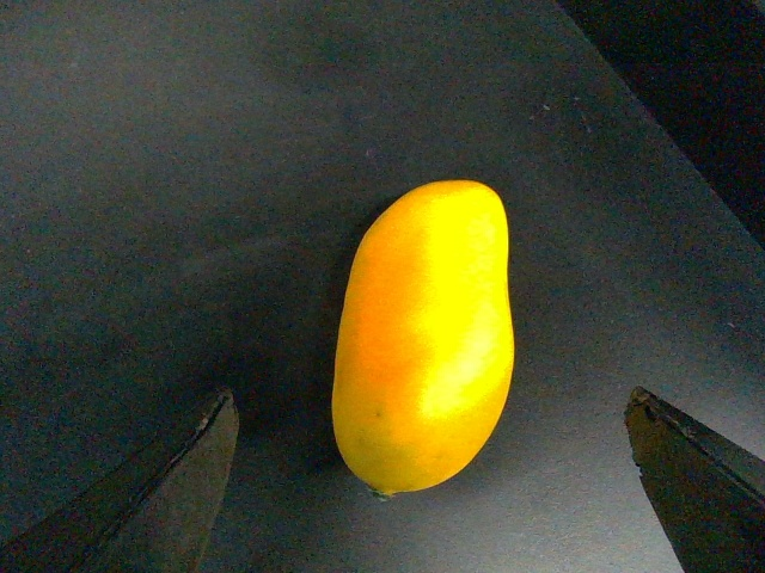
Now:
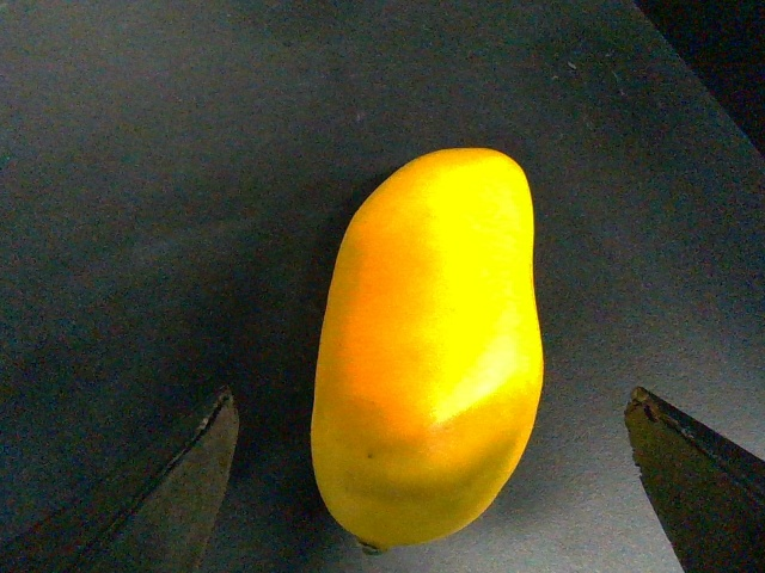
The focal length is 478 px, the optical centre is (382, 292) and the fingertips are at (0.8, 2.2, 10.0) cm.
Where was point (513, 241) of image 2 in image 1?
[491, 256]
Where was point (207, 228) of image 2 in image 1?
[243, 245]
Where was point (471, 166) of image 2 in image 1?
[456, 196]
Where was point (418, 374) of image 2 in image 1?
[415, 360]
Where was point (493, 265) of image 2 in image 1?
[473, 275]
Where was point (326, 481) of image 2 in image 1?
[343, 437]
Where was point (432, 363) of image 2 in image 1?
[425, 351]
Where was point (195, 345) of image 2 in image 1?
[234, 338]
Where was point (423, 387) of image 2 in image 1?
[419, 369]
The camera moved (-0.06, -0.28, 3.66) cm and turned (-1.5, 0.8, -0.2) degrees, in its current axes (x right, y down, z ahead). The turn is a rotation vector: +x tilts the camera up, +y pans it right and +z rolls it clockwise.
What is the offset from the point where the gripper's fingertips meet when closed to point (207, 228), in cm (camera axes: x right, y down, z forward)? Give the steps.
Match in image 1: (243, 245)
Lens distortion: small
With the camera's turn undone = (243, 245) rotated by (1.5, -0.8, 0.2) degrees = (235, 232)
Parallax in x = 235 − 207 = 28 px
Pixels from centre = 235 − 382 = -147 px
Depth = (focal length × move right − pixels from centre × move ahead) / parallax = (478 × (-0.06) − (-147) × 3.66) / 28 = (-28.68 − (-538.02)) / 28 = 509.34 / 28 = 18.2 cm
Right of the camera = (x − centre x) × depth / focal length = (207 − 382) × 18.2 / 478 = -6.7 cm
Down from the camera = (y − centre y) × depth / focal length = (228 − 292) × 18.2 / 478 = -2.4 cm
From the fingertips = (right, down, depth) − fingertips = (-6.7, -2.4, 18.2) − (0.8, 2.2, 10.0) = (-7.5, -4.6, 8.2) cm
Between the fingers? no
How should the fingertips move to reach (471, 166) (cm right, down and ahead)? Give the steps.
Match in image 1: (456, 196)
Lens distortion: small
With the camera's turn undone = (456, 196) rotated by (1.5, -0.8, 0.2) degrees = (450, 183)
Parallax in x = 450 − 471 = -21 px
Pixels from centre = 450 − 382 = 68 px
Depth = (focal length × move right − pixels from centre × move ahead) / parallax = (478 × (-0.06) − 68 × 3.66) / (-21) = (-28.68 − 248.88) / (-21) = -277.56 / (-21) = 13.2 cm
Right of the camera = (x − centre x) × depth / focal length = (471 − 382) × 13.2 / 478 = 2.5 cm
Down from the camera = (y − centre y) × depth / focal length = (166 − 292) × 13.2 / 478 = -3.5 cm
From the fingertips = (right, down, depth) − fingertips = (2.5, -3.5, 13.2) − (0.8, 2.2, 10.0) = (1.7, -5.7, 3.2) cm
Between the fingers? no
